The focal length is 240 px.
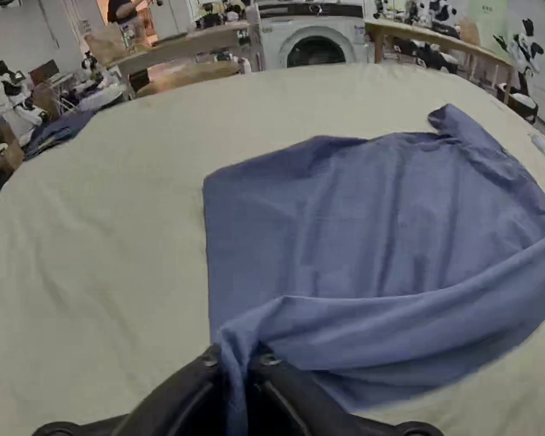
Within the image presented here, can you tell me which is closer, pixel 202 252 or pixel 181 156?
pixel 202 252

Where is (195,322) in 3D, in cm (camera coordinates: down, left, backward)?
(9.8, 7.0, -20.3)

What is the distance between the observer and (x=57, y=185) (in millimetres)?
395

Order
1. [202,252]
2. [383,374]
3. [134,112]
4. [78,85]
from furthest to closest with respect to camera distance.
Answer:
[78,85] → [134,112] → [202,252] → [383,374]

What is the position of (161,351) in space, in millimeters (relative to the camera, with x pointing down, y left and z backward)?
(122, 99, -182)

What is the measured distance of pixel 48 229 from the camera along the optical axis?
0.984 feet

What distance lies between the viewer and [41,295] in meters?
0.21

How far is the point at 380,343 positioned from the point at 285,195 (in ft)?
0.66

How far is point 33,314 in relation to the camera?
7.60 inches

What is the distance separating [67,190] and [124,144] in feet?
0.57

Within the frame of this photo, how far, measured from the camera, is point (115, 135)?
1.738 ft

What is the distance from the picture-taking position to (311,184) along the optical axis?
0.31 meters

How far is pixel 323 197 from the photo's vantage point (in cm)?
29.0

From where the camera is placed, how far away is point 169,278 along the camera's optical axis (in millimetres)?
236

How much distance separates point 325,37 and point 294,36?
175mm

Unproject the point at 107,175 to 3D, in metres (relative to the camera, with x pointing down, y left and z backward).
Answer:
(-0.088, 0.312, -0.390)

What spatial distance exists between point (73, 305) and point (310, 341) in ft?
0.89

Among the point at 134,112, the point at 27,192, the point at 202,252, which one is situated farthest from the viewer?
the point at 134,112

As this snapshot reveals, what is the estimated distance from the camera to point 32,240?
285 mm

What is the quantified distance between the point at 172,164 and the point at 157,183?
0.05 meters

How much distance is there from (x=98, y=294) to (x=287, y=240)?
0.747ft

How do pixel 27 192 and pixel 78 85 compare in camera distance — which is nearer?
pixel 27 192

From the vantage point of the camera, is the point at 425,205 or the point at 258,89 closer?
the point at 425,205
